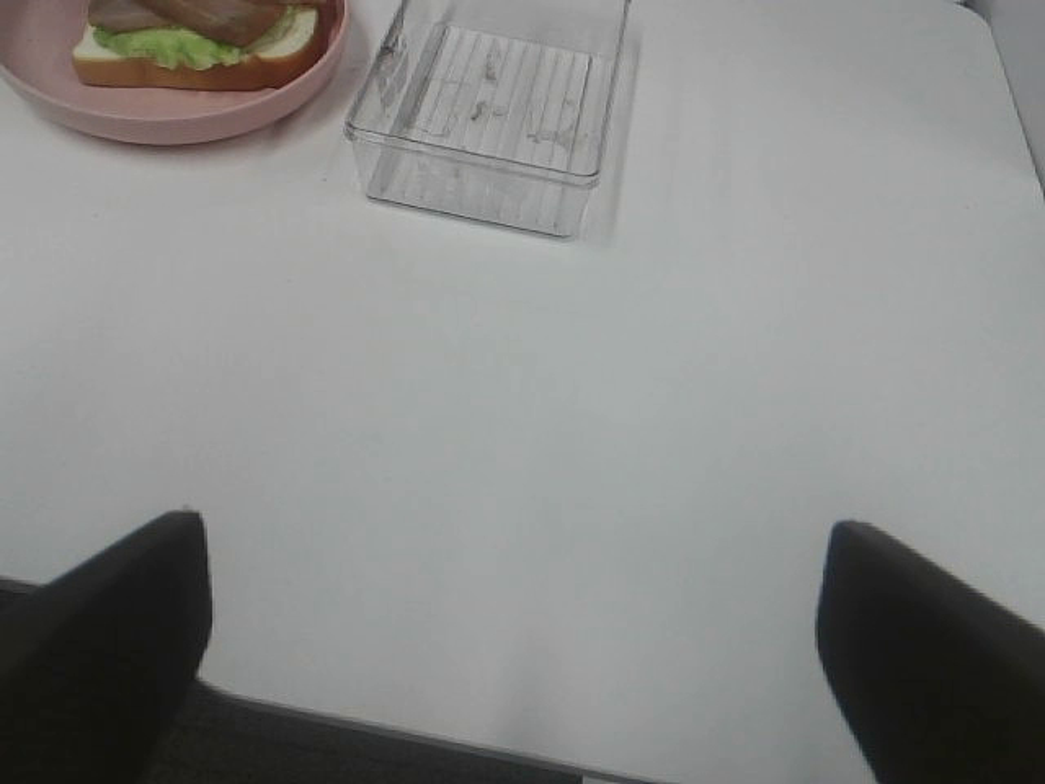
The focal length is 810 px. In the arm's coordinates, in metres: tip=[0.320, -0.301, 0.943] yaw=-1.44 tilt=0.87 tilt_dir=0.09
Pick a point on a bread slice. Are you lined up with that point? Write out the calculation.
Bread slice: pixel (278, 64)
Going straight down, the gripper lands at: (475, 720)
Gap right in the image ≈ -0.122 m
Gap up in the image ≈ 0.346 m
Image right, in the arm's axes = (cos(yaw), sin(yaw)) = (cos(-1.44), sin(-1.44)) = (0.130, -0.991)
Image up, in the arm's axes = (-sin(yaw), cos(yaw)) = (0.991, 0.130)
Move = gap right · image right + gap up · image up = -0.122 · (0.130, -0.991) + 0.346 · (0.991, 0.130) = (0.327, 0.166) m
New position = tip + move = (0.320, -0.301) + (0.327, 0.166) = (0.647, -0.135) m
Length of the move = √(0.327² + 0.166²) = 0.367 m
Lined up (within 0.02 m)? 0.367 ≥ 0.02, so no
